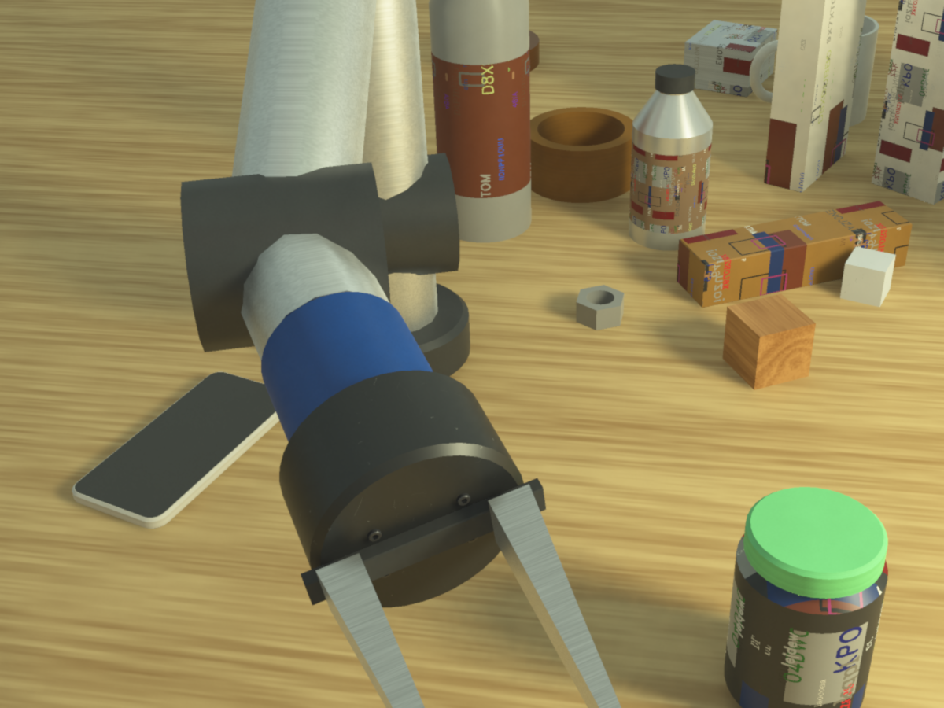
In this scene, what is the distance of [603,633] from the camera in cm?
63.9

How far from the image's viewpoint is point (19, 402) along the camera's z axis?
837mm

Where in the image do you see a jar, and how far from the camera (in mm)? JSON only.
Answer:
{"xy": [805, 601], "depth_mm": 535}

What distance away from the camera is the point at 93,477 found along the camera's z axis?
75.1 cm

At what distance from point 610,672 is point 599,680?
240 millimetres

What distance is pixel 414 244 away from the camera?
78.0 cm

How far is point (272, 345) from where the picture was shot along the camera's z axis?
49.6 cm

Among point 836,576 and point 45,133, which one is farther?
point 45,133

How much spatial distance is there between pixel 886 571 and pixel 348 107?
0.325 meters

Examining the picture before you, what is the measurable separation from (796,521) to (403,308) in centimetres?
34.0

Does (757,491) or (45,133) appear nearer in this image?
(757,491)

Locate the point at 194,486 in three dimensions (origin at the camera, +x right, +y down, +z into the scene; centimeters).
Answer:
(-16.6, 8.0, 74.1)

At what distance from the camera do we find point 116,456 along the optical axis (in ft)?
2.520

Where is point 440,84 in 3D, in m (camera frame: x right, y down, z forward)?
(-0.024, -0.207, 0.949)

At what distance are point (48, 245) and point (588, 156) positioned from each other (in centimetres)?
45.7

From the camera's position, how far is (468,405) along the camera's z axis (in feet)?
1.484

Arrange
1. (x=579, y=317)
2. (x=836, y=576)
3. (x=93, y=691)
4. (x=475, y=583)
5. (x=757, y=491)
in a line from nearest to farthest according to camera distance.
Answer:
(x=836, y=576)
(x=93, y=691)
(x=475, y=583)
(x=757, y=491)
(x=579, y=317)

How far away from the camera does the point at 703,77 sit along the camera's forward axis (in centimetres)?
125.8
